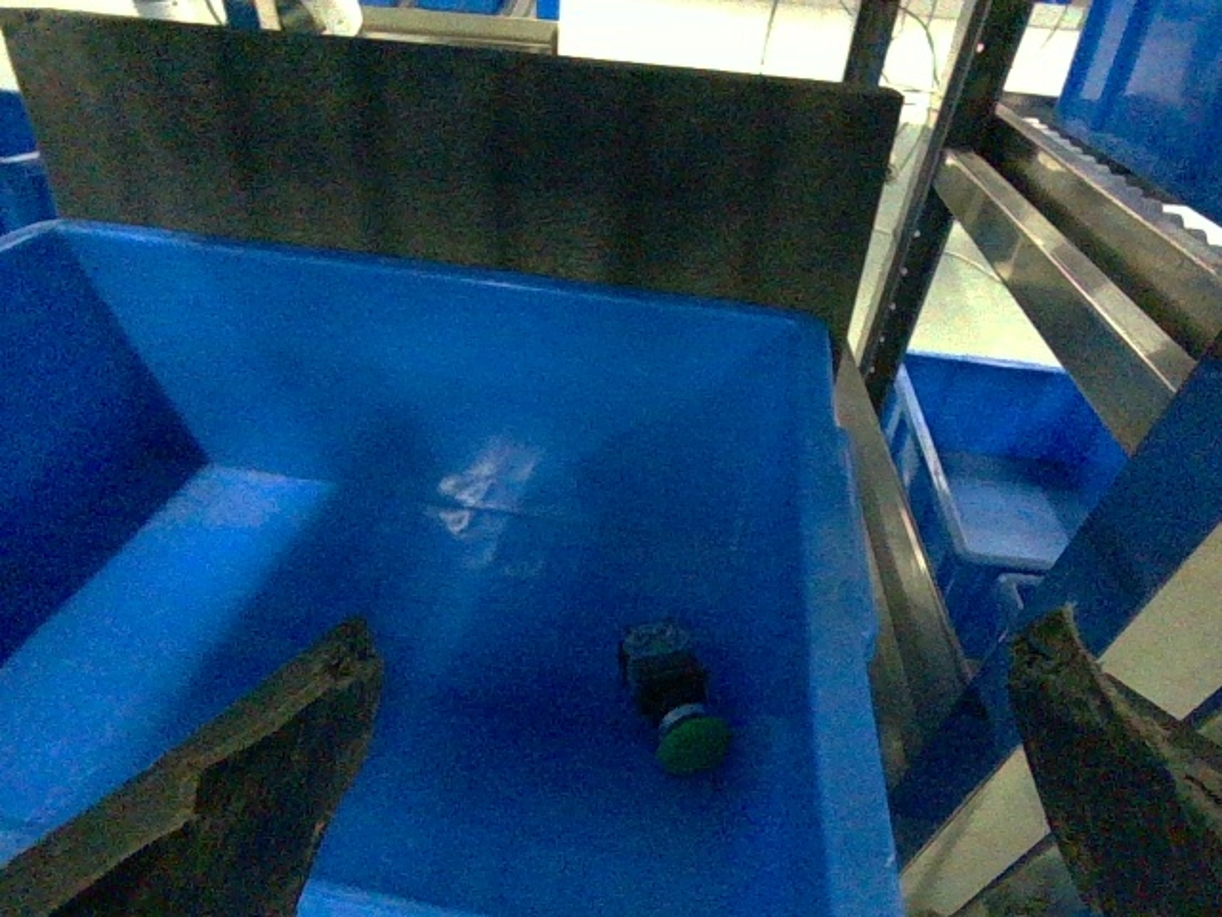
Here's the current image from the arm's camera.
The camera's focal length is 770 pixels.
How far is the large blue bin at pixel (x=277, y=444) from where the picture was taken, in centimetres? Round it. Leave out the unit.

51

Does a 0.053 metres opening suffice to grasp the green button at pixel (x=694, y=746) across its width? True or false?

true

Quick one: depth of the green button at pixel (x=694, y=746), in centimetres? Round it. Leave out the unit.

36

